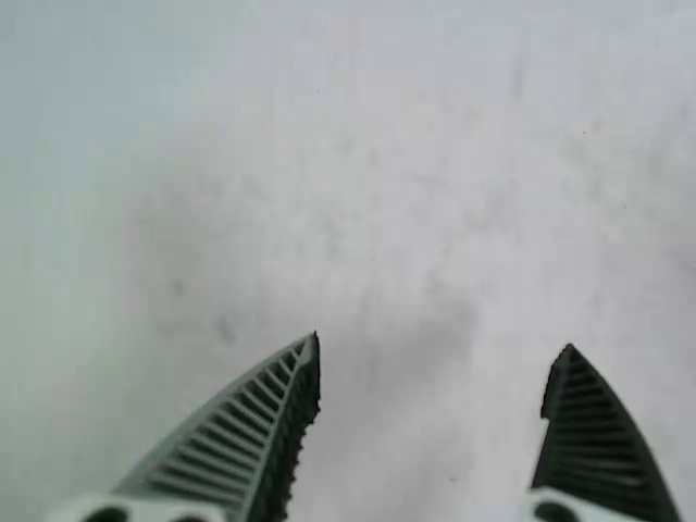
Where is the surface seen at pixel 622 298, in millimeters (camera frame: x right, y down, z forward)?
(85, 11, 154)

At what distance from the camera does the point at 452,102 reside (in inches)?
7.31

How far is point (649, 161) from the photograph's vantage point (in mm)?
163

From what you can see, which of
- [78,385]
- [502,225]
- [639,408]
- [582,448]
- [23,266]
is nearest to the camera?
[582,448]

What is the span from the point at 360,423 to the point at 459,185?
0.293 feet

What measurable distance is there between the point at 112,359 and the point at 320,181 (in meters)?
0.105

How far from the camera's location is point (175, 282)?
0.631ft

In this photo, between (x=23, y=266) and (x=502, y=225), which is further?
(x=23, y=266)

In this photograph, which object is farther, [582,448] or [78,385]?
[78,385]

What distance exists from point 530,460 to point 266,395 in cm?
9.0

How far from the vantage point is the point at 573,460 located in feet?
0.287

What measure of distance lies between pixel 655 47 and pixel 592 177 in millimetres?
55

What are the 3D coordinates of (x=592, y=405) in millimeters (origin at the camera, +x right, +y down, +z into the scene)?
(49, 29, 99)

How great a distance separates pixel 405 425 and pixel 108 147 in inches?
6.76

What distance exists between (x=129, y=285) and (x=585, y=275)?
6.60 inches

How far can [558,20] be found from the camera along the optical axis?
186 mm

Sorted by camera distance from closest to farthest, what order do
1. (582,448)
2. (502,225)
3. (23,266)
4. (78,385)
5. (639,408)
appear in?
1. (582,448)
2. (639,408)
3. (502,225)
4. (78,385)
5. (23,266)

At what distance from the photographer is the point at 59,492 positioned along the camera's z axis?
18.0 cm

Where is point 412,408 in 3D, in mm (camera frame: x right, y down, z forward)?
(21, 47, 159)

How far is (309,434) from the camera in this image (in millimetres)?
165

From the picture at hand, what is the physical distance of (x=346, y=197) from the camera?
185mm

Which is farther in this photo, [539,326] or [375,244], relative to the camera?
[375,244]

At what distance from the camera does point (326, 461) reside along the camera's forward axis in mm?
161
